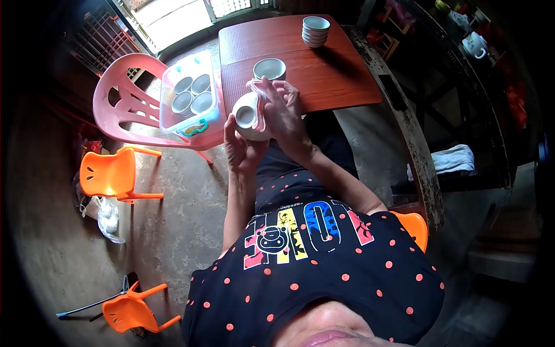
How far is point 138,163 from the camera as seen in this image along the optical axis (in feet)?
3.72

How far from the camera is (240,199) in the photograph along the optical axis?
363 mm

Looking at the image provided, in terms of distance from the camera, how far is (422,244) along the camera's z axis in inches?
19.76

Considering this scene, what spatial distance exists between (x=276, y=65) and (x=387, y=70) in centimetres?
53.8

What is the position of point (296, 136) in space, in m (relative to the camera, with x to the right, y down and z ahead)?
(0.031, -0.059, 0.290)

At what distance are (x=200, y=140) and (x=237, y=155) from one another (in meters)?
0.41

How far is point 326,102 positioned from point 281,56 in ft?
0.88

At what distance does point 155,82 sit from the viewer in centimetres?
121.3

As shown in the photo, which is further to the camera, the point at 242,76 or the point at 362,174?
the point at 362,174

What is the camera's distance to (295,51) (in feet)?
1.94

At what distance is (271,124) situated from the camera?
284 mm

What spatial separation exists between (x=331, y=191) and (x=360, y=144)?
921 millimetres

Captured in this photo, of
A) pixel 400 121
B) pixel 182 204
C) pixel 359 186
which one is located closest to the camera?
pixel 359 186

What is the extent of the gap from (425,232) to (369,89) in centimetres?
61.9

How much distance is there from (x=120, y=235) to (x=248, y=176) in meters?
1.53

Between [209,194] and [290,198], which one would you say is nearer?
[290,198]

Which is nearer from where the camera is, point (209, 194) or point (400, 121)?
point (400, 121)

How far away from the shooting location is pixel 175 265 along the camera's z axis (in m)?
1.00

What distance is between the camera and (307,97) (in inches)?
22.25

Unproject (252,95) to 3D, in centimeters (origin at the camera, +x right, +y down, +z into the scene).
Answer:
(-4.5, -13.7, 29.5)

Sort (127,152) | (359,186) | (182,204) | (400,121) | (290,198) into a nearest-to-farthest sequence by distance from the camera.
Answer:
(359,186), (290,198), (400,121), (127,152), (182,204)

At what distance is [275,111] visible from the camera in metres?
0.28

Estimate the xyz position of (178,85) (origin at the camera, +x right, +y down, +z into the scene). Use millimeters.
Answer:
(-432, -380, 623)
